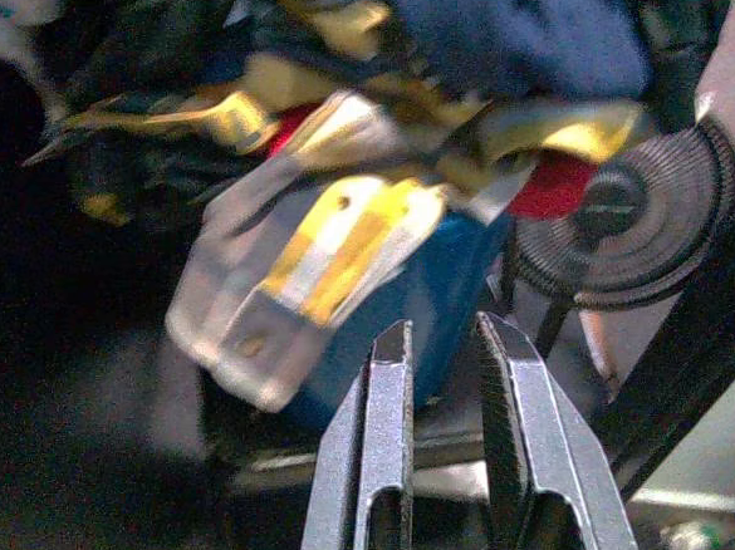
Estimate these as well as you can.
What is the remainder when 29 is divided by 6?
The remainder is 5.
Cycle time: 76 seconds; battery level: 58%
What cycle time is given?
76 seconds
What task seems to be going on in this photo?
A gripper seems to be handling or sorting a cluttered pile of fabric items around a container.
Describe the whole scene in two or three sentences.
Two metal gripper jaws point up from the bottom of a blurry, dim photo towards a blue container. A jumble of dark, yellow, grey and blue fabric-like items is heaped over and around it, with a bit of red showing. On the right is a round, dark object with a ribbed grille that looks like a fan.
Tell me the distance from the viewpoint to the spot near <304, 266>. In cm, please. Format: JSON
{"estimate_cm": 29.6}
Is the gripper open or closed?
The gripper is open, with a gap between its two jaws.
